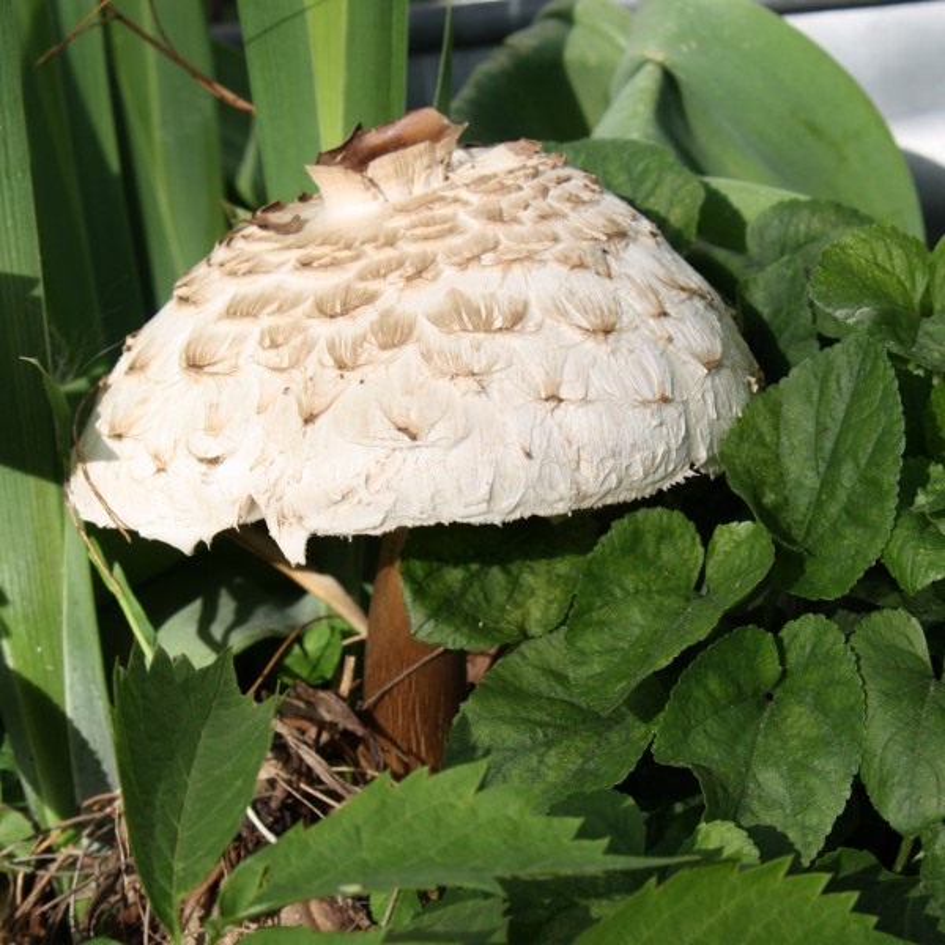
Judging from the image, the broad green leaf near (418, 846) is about 7.5 centimeters long.
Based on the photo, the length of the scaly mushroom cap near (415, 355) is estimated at 13.6 centimeters.
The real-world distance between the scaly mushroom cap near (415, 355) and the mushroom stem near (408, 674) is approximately 10.7 centimeters.
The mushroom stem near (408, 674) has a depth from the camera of 46.1 centimeters.
